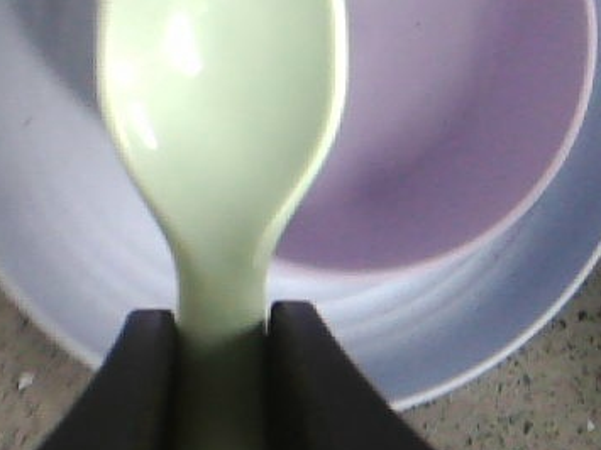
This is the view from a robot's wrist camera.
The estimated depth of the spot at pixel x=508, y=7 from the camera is 10.2 inches.
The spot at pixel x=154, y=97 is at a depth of 5.0 inches.
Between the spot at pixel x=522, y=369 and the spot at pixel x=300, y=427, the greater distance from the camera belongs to the spot at pixel x=522, y=369.
